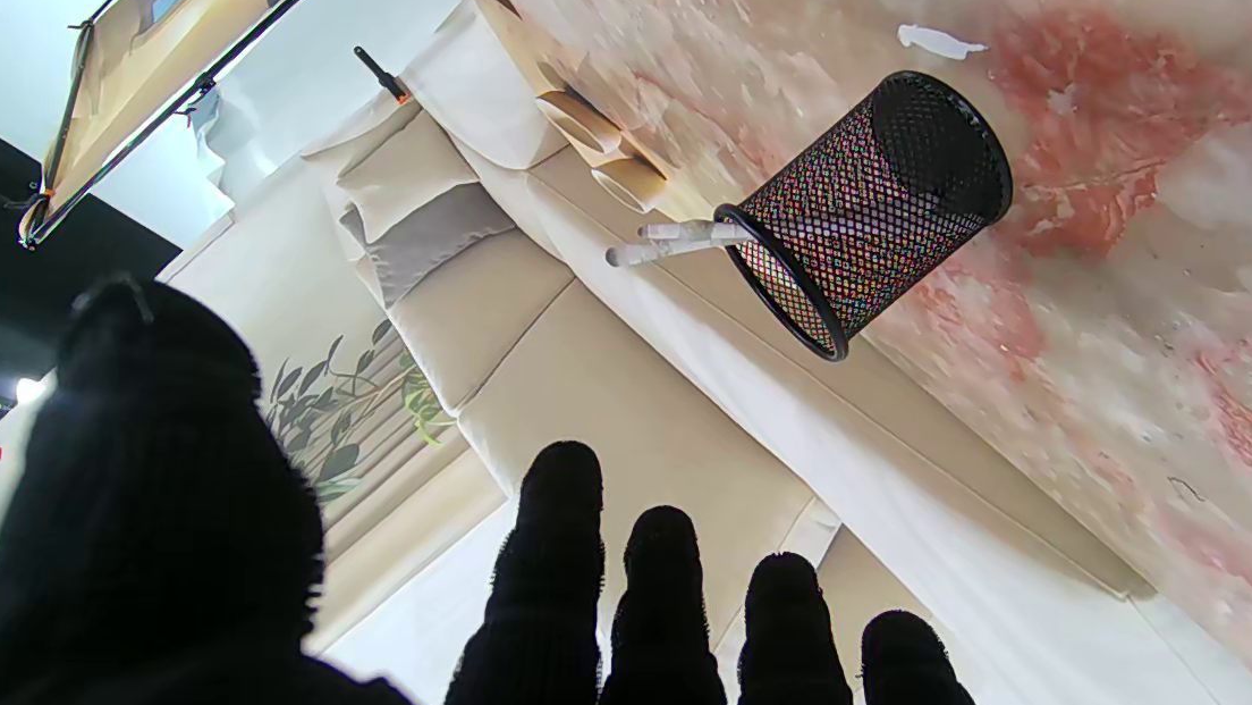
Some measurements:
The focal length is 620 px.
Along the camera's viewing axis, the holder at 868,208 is 0.27 m out.
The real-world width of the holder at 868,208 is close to 0.08 m.
